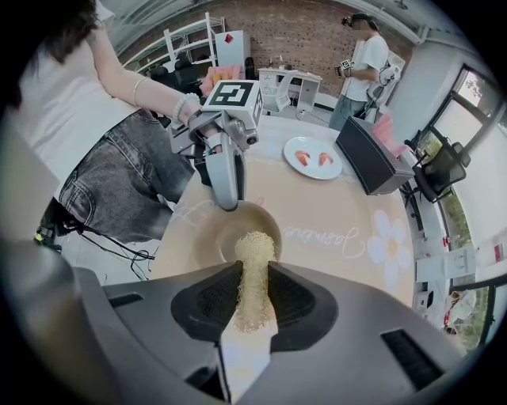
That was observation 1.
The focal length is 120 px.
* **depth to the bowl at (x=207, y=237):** 0.20 metres.
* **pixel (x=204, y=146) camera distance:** 0.18 metres.
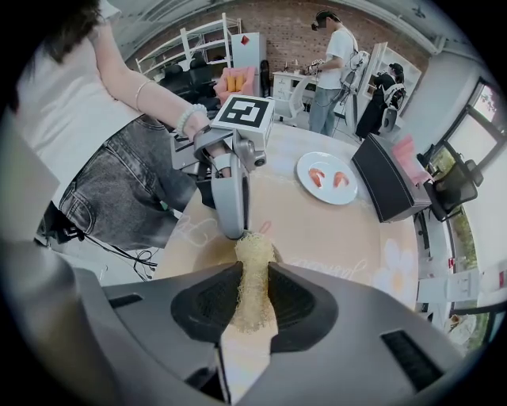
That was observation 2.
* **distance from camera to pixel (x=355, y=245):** 0.19 metres.
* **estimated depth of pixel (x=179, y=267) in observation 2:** 0.18 metres.
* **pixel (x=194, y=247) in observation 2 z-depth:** 0.20 metres.
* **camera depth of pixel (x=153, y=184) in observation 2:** 0.25 metres.
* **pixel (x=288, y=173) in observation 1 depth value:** 0.26 metres.
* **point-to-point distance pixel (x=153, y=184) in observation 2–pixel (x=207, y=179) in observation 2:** 0.20 metres.
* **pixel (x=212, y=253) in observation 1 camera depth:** 0.19 metres.
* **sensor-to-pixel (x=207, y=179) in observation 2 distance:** 0.18 metres.
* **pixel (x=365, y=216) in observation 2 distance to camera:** 0.22 metres.
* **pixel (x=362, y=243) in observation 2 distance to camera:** 0.19 metres.
